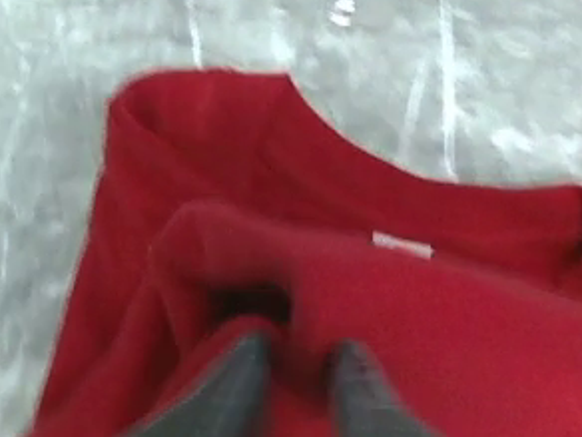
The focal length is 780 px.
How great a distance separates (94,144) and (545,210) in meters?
0.177

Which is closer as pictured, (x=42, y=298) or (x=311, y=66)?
(x=42, y=298)

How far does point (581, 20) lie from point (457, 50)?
6.6cm

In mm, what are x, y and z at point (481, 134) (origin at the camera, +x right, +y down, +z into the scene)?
(75, -33, 307)

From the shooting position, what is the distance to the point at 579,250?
31.9 cm

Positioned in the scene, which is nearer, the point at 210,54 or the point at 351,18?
the point at 210,54

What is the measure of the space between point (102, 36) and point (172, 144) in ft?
0.127

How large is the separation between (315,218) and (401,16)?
3.26 inches

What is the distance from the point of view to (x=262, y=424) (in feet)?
0.412

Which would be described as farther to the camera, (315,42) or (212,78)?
(315,42)

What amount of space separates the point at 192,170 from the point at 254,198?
2.4 cm

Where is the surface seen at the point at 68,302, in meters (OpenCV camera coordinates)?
(-0.068, 0.026, 0.241)

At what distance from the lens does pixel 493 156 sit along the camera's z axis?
0.310m

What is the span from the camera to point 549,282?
0.315m

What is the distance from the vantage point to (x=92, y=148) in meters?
0.245

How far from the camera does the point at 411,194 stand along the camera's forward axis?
0.935 feet

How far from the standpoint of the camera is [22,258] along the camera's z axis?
0.238 meters

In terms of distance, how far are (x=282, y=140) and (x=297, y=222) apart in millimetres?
28

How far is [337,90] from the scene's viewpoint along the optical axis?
0.916 ft

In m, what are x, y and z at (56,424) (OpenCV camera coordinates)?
(-0.069, 0.060, 0.229)

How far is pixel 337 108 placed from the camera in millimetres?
280
